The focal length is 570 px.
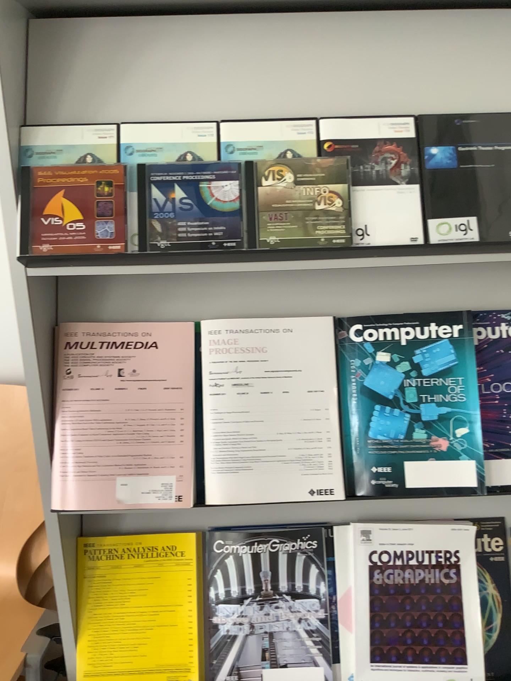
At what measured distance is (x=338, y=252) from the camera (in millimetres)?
764

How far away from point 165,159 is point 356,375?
423 mm

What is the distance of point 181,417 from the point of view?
852 millimetres

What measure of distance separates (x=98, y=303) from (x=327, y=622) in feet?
2.15

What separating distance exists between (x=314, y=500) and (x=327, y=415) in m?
0.13

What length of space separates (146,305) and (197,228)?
20 cm

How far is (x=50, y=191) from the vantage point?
0.76m

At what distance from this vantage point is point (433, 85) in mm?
815

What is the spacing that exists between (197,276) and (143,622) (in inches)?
23.0

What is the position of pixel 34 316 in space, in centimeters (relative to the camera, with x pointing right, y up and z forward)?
(-32, 2, 82)

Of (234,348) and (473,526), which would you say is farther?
(473,526)

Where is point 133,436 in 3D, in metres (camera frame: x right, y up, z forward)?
(-0.18, -0.15, 0.84)

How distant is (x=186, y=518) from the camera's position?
1.00m

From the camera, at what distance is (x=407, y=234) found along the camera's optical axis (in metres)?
0.77

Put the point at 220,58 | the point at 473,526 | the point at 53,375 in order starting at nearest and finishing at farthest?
the point at 220,58 < the point at 53,375 < the point at 473,526

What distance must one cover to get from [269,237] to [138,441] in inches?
14.1

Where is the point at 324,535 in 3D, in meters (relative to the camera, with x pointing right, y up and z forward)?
(0.12, -0.35, 0.97)

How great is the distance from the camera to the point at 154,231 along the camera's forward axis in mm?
756

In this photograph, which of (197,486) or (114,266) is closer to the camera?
(114,266)

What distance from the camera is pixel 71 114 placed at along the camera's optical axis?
31.5 inches

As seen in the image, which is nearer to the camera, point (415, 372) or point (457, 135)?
point (457, 135)

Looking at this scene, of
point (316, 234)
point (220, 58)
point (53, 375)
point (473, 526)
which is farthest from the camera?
point (473, 526)

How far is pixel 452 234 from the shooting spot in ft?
2.51
